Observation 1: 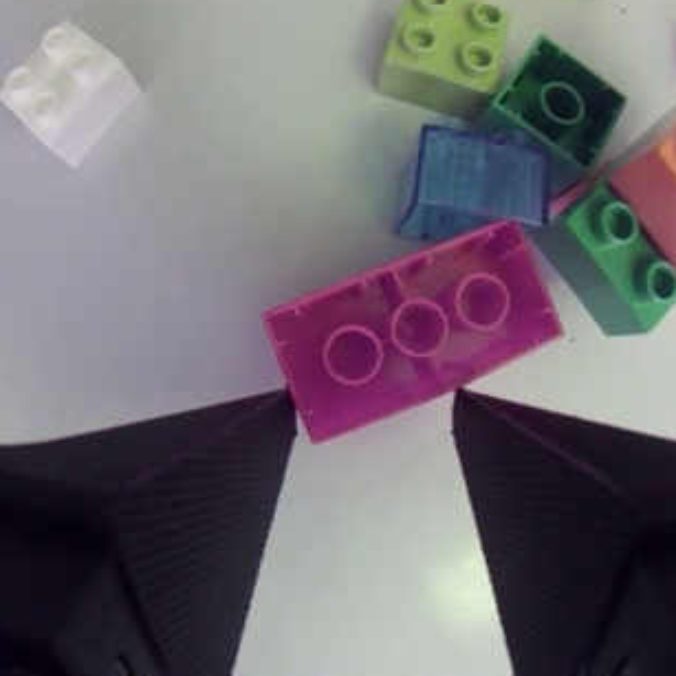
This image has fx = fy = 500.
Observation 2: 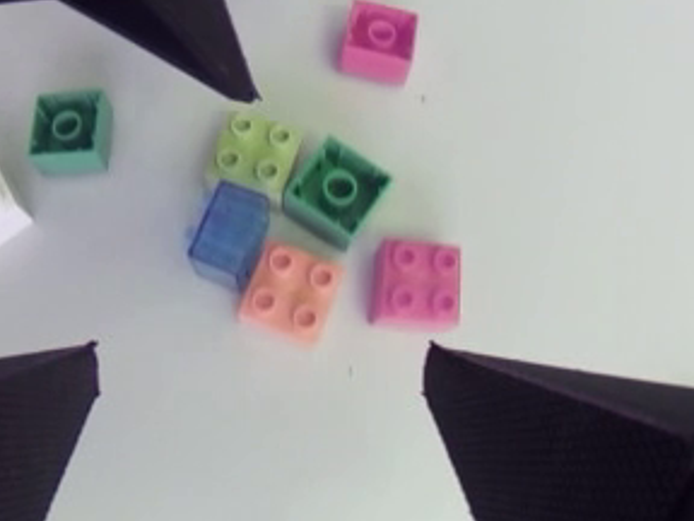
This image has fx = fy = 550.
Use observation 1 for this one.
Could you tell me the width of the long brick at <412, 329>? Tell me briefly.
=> Roughly 0.030 m.
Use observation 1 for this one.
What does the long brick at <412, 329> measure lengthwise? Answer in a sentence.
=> I'd say 0.060 m.
